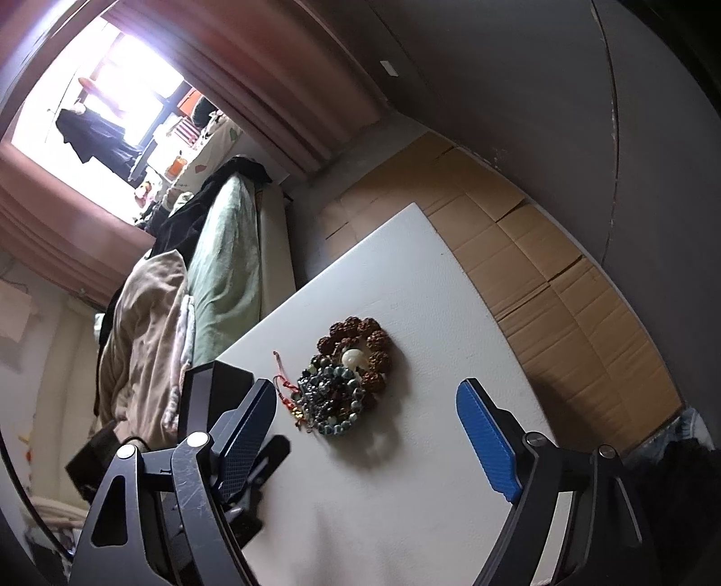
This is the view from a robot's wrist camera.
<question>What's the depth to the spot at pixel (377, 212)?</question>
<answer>Looking through the camera, the spot at pixel (377, 212) is about 1047 mm away.</answer>
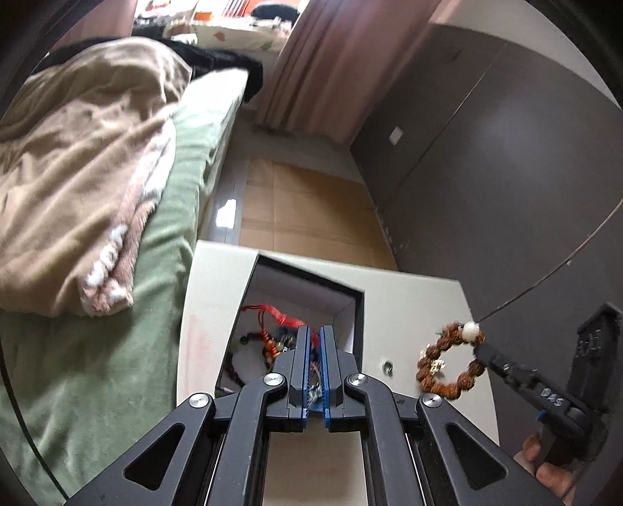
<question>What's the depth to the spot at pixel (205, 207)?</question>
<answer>Looking through the camera, the spot at pixel (205, 207) is about 462 mm away.</answer>
